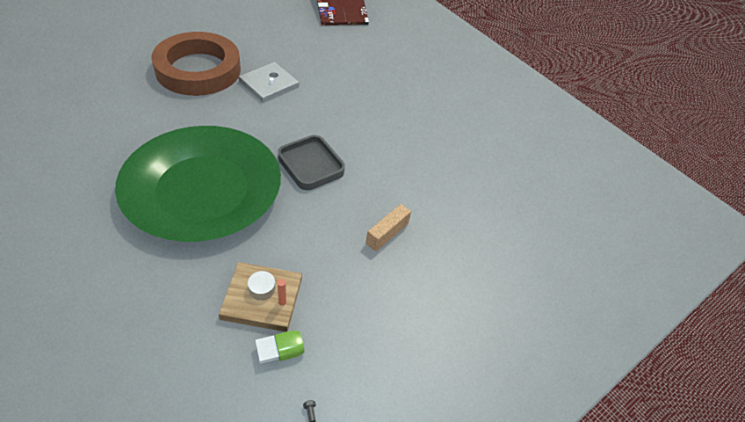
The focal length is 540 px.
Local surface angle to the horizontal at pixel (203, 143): 22 deg
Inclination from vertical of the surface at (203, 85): 0 deg
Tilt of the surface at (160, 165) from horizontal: 24 deg
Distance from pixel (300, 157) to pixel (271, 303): 21cm
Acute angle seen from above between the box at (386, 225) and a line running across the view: 49 deg
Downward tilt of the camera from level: 49 deg
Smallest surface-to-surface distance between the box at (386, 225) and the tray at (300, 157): 9cm
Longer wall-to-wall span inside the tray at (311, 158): 6cm
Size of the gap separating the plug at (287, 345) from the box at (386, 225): 13cm
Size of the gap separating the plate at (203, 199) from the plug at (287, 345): 12cm
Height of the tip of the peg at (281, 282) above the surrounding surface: 3cm
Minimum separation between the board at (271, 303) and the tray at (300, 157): 12cm
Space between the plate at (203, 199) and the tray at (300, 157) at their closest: 1cm
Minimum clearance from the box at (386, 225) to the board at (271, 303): 8cm
